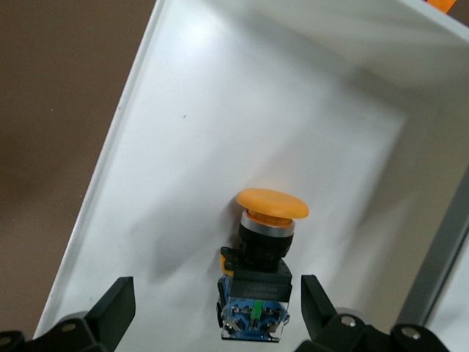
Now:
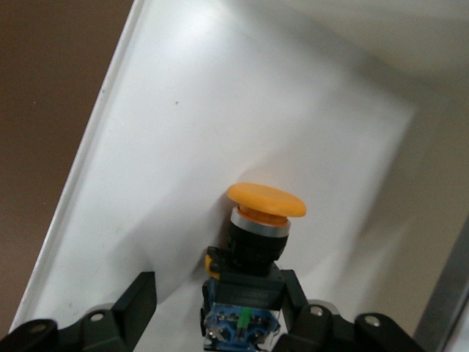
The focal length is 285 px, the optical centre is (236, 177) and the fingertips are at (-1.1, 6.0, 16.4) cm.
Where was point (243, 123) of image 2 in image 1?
[245, 134]
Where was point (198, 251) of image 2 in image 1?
[212, 250]
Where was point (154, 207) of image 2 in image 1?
[166, 209]
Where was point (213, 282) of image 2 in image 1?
[228, 279]
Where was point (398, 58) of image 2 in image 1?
[387, 72]
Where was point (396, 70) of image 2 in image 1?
[386, 82]
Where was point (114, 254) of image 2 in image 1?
[130, 253]
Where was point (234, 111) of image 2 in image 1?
[237, 123]
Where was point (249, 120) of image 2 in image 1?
[251, 131]
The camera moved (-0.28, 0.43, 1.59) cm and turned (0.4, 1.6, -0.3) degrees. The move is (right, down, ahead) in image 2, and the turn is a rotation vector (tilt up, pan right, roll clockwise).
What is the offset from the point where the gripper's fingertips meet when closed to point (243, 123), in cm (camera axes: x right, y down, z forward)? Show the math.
In image 1: (245, 134)
Lens distortion: small
Without the rotation = (245, 134) rotated by (-0.4, -1.6, 0.3) degrees = (237, 136)
Disparity in y = 136 - 123 = 13 px
Pixels from centre = 136 - 177 = -41 px
Depth = (focal length * move down - pixels from centre * move ahead) / disparity = (285 * 0.43 - (-41) * 1.59) / 13 = (122.55 - (-65.19)) / 13 = 187.74 / 13 = 14.4 cm
Right of the camera = (x - centre x) * depth / focal length = (243 - 236) * 14.4 / 285 = 0.4 cm
Down from the camera = (y - centre y) * depth / focal length = (123 - 177) * 14.4 / 285 = -2.7 cm
Offset = (right, down, depth) - fingertips = (0.4, -2.7, 14.4) - (-1.1, 6.0, 16.4) = (1.5, -8.7, -2.0) cm
Between the fingers? no
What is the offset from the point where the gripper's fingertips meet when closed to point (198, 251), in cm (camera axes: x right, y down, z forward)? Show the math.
In image 1: (212, 250)
Lens distortion: small
Without the rotation = (212, 250) rotated by (-0.4, -1.6, 0.3) degrees = (204, 252)
Disparity in x = 204 - 198 = 6 px, too small to triangulate
Depth by eye: about 15.8 cm
Right of the camera = (x - centre x) * depth / focal length = (198 - 236) * 15.8 / 285 = -2.1 cm
Down from the camera = (y - centre y) * depth / focal length = (251 - 177) * 15.8 / 285 = 4.1 cm
Offset = (right, down, depth) - fingertips = (-2.1, 4.1, 15.8) - (-1.1, 6.0, 16.4) = (-1.0, -1.9, -0.6) cm
Between the fingers? no
